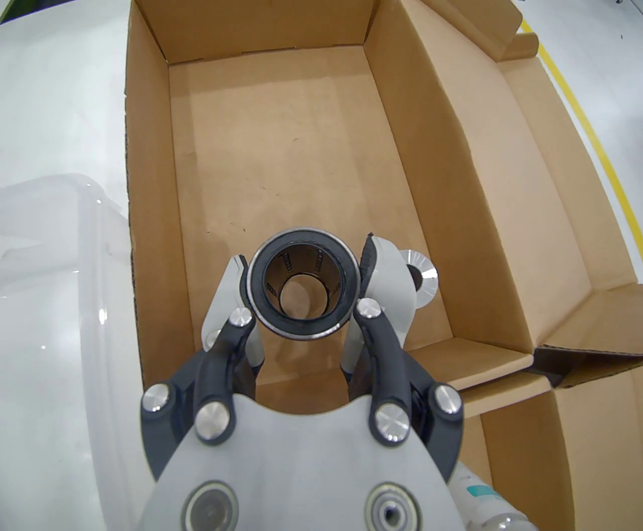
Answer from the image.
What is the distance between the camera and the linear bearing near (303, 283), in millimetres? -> It's about 195 millimetres away.
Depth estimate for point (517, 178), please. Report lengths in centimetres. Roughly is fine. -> Around 18 centimetres.
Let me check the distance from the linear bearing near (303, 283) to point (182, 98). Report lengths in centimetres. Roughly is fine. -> Around 21 centimetres, point to point.
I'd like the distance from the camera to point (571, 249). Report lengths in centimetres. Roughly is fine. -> Point (571, 249) sits about 23 centimetres away.
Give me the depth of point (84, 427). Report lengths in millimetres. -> Approximately 164 millimetres.
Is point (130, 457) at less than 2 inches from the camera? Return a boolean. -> False
